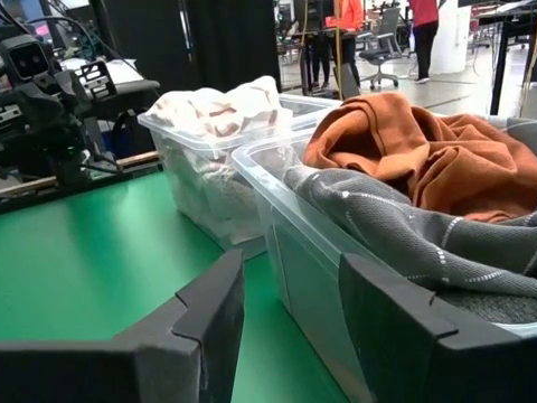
Query: How far should I advance the hand so its fingertips are level with the orange towel at (x=491, y=174)?
Result: 12.1 cm
Query: How far left or right of the fingertips is the orange towel at (x=491, y=174)?
Result: 13.5 cm to the right
